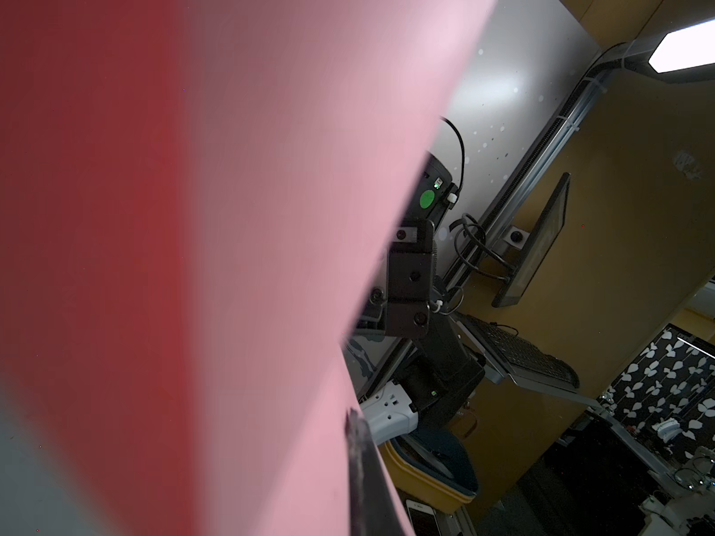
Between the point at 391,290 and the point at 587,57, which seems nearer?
the point at 391,290

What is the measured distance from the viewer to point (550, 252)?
79.5 cm

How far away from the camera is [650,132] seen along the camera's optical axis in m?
0.719

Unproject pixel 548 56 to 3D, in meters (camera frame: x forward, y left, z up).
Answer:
(0.576, -0.361, 0.374)

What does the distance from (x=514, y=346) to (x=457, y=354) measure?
1.147 feet

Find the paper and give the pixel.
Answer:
(197, 232)

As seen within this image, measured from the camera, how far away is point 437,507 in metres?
0.685

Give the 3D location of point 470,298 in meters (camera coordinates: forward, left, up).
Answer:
(0.758, -0.277, -0.070)

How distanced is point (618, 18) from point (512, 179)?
1.334ft

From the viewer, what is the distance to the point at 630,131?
27.98 inches

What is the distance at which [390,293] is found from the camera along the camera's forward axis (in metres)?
0.196

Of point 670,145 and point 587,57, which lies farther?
point 670,145

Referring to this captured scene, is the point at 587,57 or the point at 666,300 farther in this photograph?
the point at 666,300

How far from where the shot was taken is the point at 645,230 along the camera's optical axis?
0.808m

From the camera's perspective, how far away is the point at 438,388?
41.9 cm

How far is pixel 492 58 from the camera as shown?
1.851ft

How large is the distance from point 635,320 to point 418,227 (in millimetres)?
1063

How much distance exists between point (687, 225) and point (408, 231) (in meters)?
1.038
